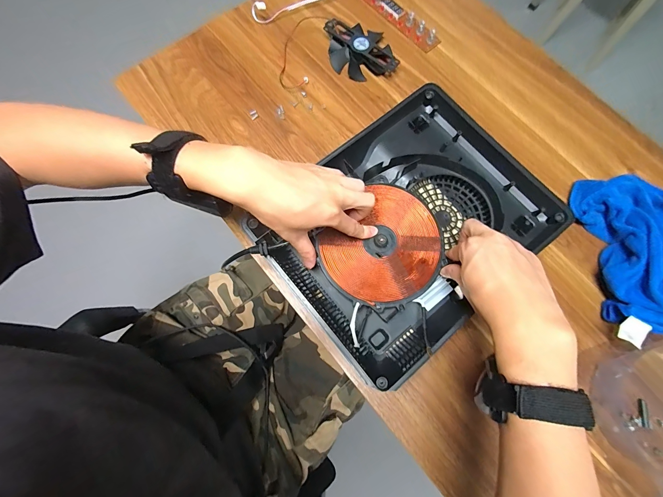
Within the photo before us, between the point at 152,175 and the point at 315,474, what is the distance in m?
0.673

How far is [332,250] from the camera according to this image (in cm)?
38.1

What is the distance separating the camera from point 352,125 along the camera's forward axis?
48.8 centimetres

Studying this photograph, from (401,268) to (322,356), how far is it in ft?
0.849

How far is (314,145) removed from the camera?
18.92 inches

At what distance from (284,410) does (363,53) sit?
0.600 m

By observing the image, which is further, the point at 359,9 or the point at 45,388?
the point at 359,9

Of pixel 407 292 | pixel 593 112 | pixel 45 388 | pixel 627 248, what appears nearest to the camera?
pixel 45 388

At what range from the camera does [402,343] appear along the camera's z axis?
0.389 m

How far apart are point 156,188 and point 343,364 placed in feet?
0.982

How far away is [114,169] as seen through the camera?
277mm

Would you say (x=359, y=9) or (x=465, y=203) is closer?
(x=465, y=203)

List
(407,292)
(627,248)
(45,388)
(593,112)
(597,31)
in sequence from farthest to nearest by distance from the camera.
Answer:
(597,31) > (593,112) > (627,248) > (407,292) > (45,388)

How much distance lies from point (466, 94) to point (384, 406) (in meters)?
0.495

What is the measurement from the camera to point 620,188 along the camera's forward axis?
0.439 m

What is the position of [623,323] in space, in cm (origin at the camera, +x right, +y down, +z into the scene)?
(36.3, 9.3, 37.6)

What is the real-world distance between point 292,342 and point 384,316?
27.0 cm

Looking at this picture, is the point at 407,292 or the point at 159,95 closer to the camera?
the point at 407,292

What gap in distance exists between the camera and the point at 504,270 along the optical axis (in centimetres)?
27.6

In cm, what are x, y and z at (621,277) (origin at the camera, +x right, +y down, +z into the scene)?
(37.9, 3.8, 39.4)

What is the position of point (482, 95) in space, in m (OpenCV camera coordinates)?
(0.255, -0.258, 0.510)

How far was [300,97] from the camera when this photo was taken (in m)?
0.489

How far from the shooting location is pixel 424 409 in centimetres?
37.9
